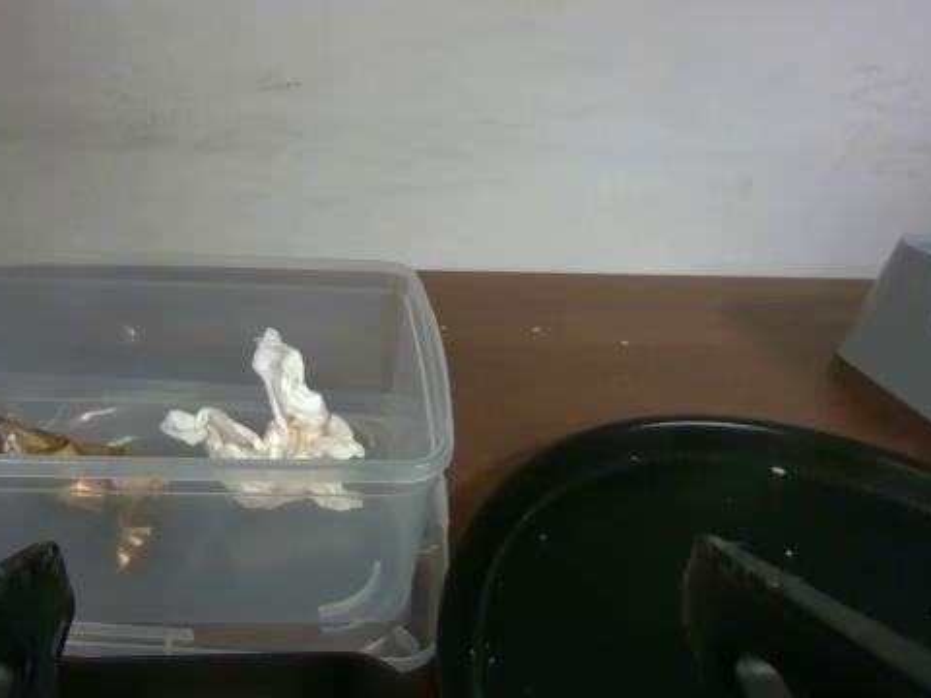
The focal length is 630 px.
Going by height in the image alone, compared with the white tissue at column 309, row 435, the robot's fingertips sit lower.
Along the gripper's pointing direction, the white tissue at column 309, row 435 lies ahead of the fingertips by 20.4 centimeters.
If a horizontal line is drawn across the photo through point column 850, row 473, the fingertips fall below it.
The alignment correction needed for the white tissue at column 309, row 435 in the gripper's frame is 3.7 centimeters left and 11.2 centimeters down.
